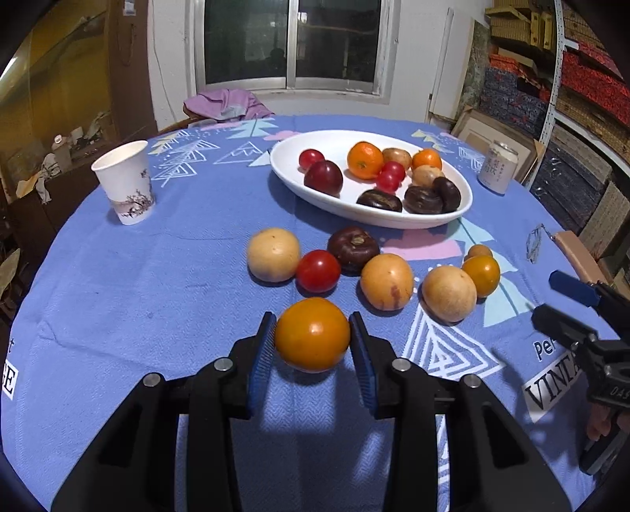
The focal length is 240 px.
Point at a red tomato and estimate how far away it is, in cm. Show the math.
Position in the image: (318, 271)
Opposite edges: (298, 264), (338, 280)
Span in the image = √((338 - 298)² + (280 - 264)²) = 43 px
Physical span ≈ 2.9 cm
Distance from the camera = focal length · physical span / span in the image = 240 · 2.9 / 43 = 16.2 cm
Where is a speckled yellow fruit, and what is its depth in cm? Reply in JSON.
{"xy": [387, 281], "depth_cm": 15.4}
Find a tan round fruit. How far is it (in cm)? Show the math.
Position in the image: (273, 254)
Opposite edges: (273, 227), (273, 283)
Span in the image = 283 - 227 = 56 px
Physical span ≈ 4.1 cm
Distance from the camera = focal length · physical span / span in the image = 240 · 4.1 / 56 = 17.6 cm
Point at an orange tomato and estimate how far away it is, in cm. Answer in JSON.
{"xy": [312, 334], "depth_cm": 10.0}
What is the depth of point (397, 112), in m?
1.229
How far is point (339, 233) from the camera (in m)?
0.193
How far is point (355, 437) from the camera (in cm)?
10.6
